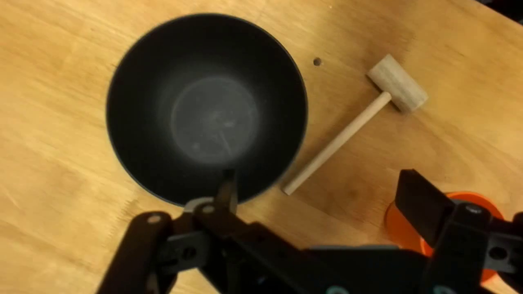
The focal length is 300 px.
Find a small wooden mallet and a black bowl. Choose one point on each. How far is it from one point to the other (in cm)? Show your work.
Small wooden mallet: pixel (387, 74), depth ≈ 31.1 cm
Black bowl: pixel (207, 98), depth ≈ 32.0 cm
Offset in the image plane ≈ 19.0 cm
Depth offset = 32.0 − 31.1 = 0.9 cm
Distance = √(offset in the image plane² + depth offset²) = √(19.0² + 0.9²) = 19.0 cm
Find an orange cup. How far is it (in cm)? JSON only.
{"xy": [403, 235], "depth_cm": 29.5}
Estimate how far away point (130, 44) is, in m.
0.322
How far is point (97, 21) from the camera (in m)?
0.321
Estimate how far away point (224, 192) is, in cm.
13.0
